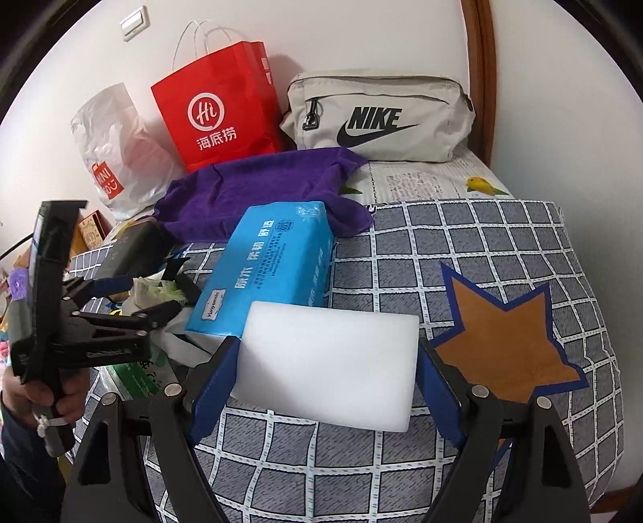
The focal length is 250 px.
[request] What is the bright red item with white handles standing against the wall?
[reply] a shopping bag
[request] Tell me the depth offset from point <160, 301> to point <302, 106>.
[reply] My estimate is 20.3 centimetres.
[request] Give me the depth of the checked quilt at <462, 241>.
[reply] About 24.1 centimetres from the camera.
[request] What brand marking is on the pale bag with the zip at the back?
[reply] NIKE with a black swoosh
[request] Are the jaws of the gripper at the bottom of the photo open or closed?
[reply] The gripper is open, with its jaws spread wide apart.
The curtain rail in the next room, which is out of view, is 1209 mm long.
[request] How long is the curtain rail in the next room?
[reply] 1209 mm
[request] distance the checked quilt at <462, 241> and the white sponge block at <328, 362>
[reply] Roughly 21.9 centimetres.
